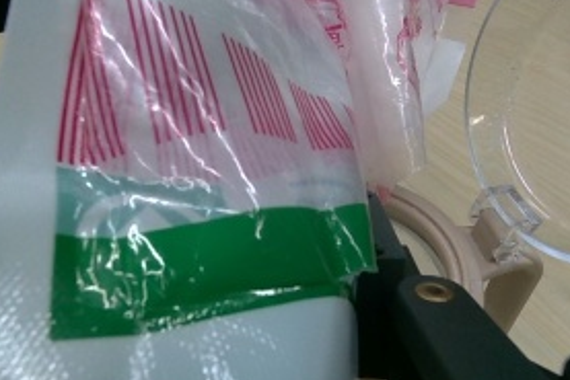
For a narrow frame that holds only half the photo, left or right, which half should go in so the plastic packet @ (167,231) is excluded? right
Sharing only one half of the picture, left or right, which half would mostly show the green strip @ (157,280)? left
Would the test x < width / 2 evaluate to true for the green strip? yes
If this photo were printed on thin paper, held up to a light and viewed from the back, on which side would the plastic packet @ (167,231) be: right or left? right
